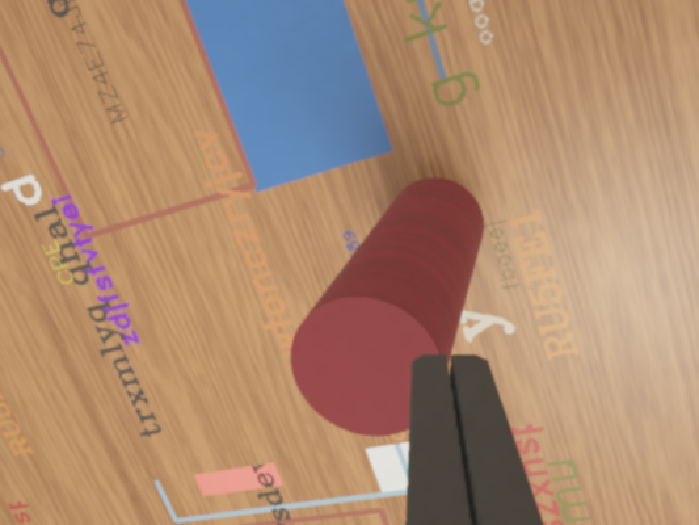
Input: farther from camera: the cylinder seen at column 390, row 309 or the spot at column 194, row 441? Reply in plain English.
Output: Probably the spot at column 194, row 441.
Input: Tell me whether the spot at column 189, row 208 is closer to the camera than the spot at column 451, row 259.
Output: nope
Input: In this picture, how far from the camera is the spot at column 29, row 70? I need it in millimetres. Reply in plain English.
Output: I'd estimate 222 millimetres.
Input: Quick sanity check: the spot at column 180, row 331 more than 520 millimetres out from the camera?
Output: nope
